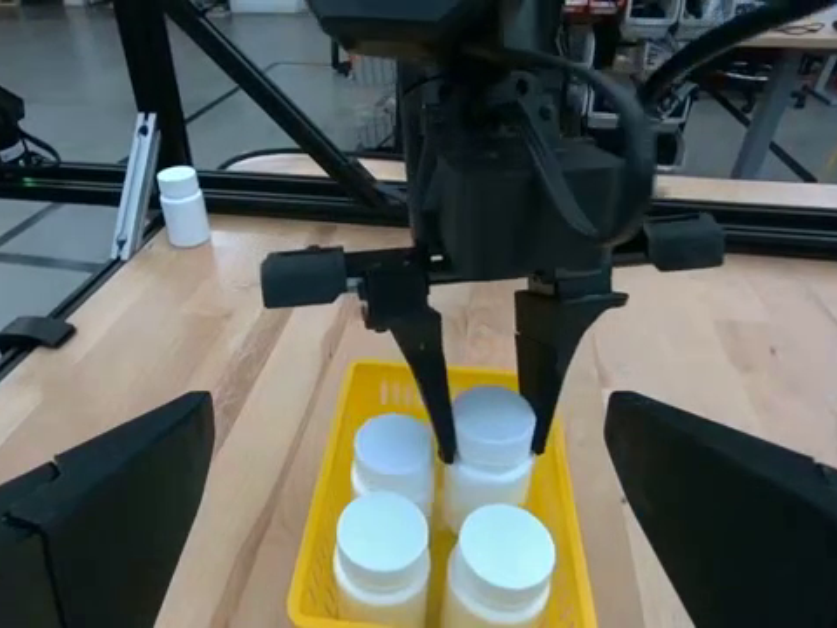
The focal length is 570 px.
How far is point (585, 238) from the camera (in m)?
0.166
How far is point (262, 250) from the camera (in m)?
0.548
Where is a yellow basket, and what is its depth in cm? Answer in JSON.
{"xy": [379, 386], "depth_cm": 31.9}
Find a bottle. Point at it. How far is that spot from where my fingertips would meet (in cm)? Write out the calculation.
Where the fingertips would meet: pixel (406, 413), depth ~ 10.9 cm
Bottle: pixel (382, 559), depth ~ 21.0 cm
Ahead = object depth - fingertip depth = 21.0 - 10.9 = 10.1 cm
Right of the fingertips ~ 0.1 cm
Down from the fingertips ~ 7.2 cm
Distance = sqrt(ahead**2 + right**2 + down**2) = sqrt(10.1**2 + 0.1**2 + 7.2**2) = 12.4 cm
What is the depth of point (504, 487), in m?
0.238
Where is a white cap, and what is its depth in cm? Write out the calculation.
Position in the image: (496, 417)
Opposite edges: (455, 426), (534, 426)
Size in the image = 534 - 455 = 79 px
Real size ~ 3.3 cm
Distance from the camera = focal length * real size / size in the image = 570 * 3.3 / 79 = 23.8 cm
